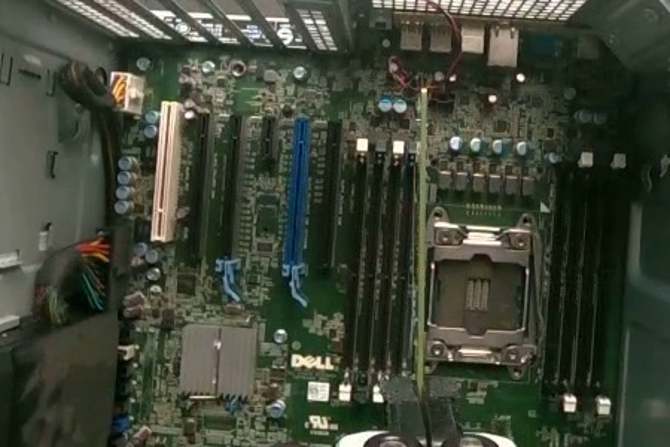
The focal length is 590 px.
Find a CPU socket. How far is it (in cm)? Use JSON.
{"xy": [483, 267], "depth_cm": 36.3}
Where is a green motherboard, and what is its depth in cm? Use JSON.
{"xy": [270, 315], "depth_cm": 36.5}
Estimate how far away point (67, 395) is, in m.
0.291
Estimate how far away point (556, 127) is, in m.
0.368
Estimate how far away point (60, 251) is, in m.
0.310
